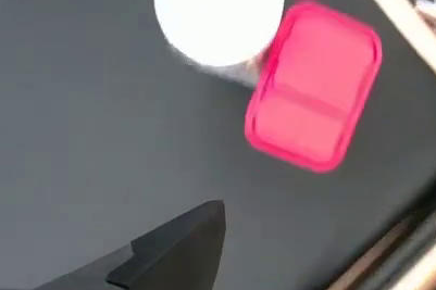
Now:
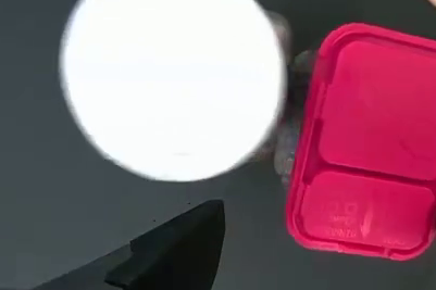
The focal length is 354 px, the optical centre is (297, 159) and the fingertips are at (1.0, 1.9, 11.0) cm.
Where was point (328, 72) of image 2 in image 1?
[287, 31]
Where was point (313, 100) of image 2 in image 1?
[275, 47]
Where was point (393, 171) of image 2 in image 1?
[319, 97]
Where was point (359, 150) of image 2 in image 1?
[299, 81]
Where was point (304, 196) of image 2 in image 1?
[259, 107]
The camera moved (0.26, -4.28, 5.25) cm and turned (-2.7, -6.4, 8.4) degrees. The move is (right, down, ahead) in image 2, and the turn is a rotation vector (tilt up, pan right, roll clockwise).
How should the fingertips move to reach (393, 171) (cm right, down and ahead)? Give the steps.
In image 1: (319, 97)
Lens distortion: small
Without the rotation = (319, 97) rotated by (2.7, 6.4, -8.4) degrees = (349, 73)
Parallax in y = 73 - 171 = -98 px
Pixels from centre = 73 - 159 = -86 px
Depth = (focal length * move down - pixels from centre * move ahead) / parallax = (354 * (-4.28) - (-86) * 5.25) / (-98) = (-1515.12 - (-451.5)) / (-98) = -1063.62 / (-98) = 10.9 cm
Right of the camera = (x - centre x) * depth / focal length = (393 - 297) * 10.9 / 354 = 3.0 cm
Down from the camera = (y - centre y) * depth / focal length = (171 - 159) * 10.9 / 354 = 0.4 cm
From the fingertips = (right, down, depth) - fingertips = (3.0, 0.4, 10.9) - (1.0, 1.9, 11.0) = (2.0, -1.5, -0.1) cm
If I closed now, would that point be between the fingertips? maybe
